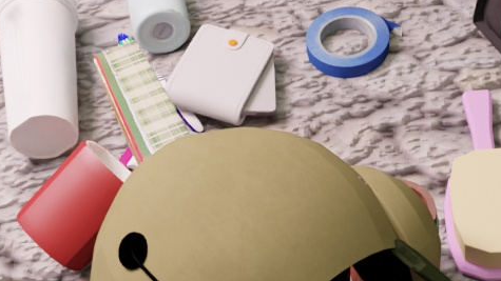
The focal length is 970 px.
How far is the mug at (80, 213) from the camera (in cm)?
92.4
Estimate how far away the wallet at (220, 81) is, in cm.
103.0
